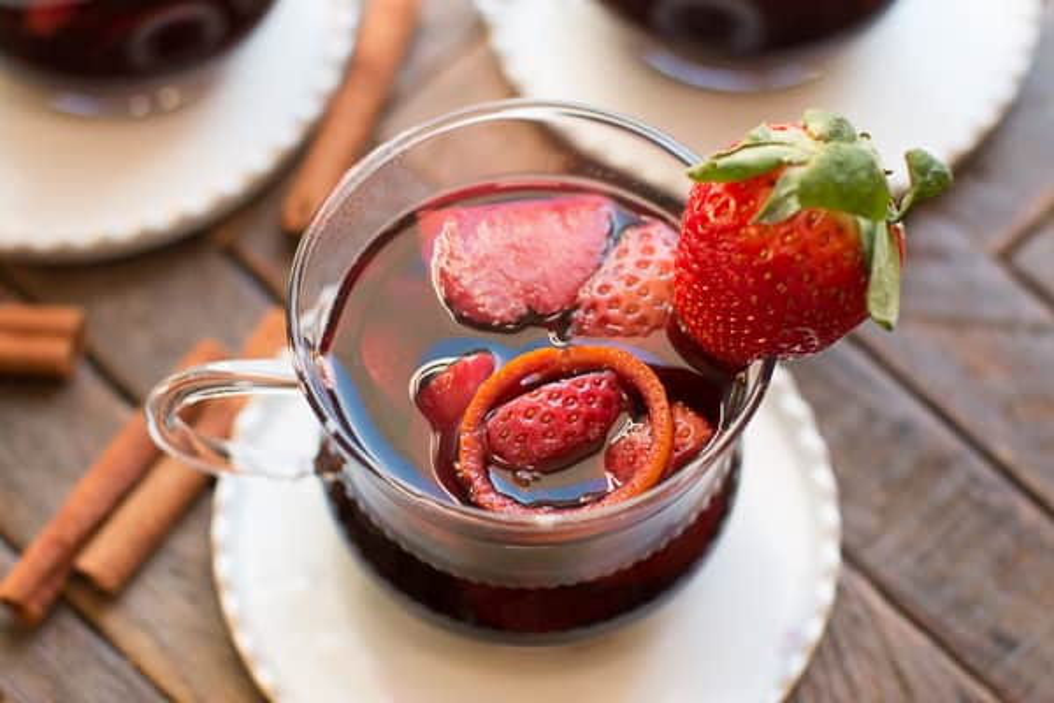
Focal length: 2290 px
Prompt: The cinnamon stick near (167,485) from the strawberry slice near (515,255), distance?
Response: Roughly 9.9 centimetres in a straight line.

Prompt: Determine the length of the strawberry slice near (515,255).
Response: 3.4 centimetres.

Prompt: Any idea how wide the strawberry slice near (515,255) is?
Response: Around 2.3 centimetres across.

